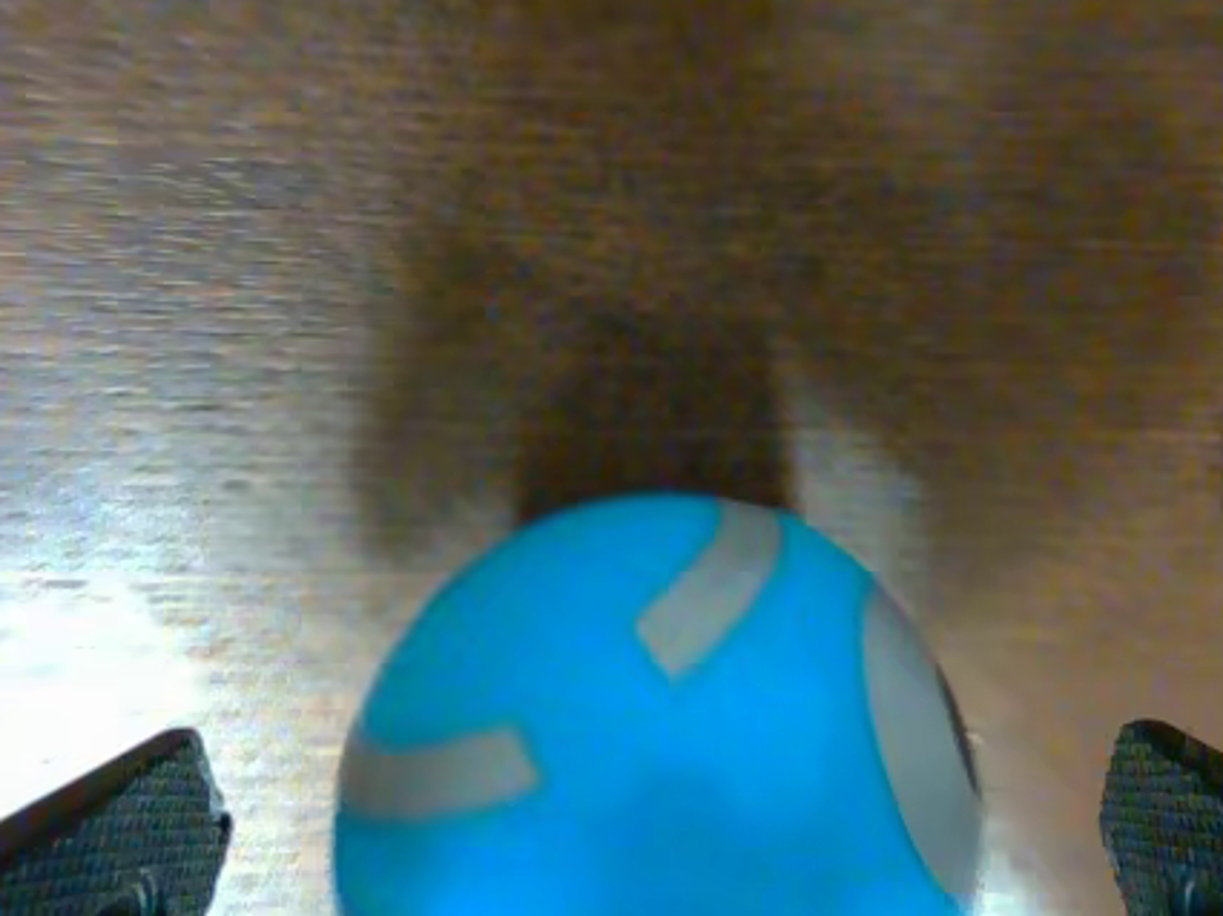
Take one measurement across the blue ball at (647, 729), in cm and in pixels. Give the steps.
Actual span ≈ 4.9 cm
Endpoints: (354, 729), (957, 729)
Span in the image = 957 − 354 = 603 px
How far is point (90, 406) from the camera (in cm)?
10.1
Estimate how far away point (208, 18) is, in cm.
8.5
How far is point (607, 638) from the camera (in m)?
0.069
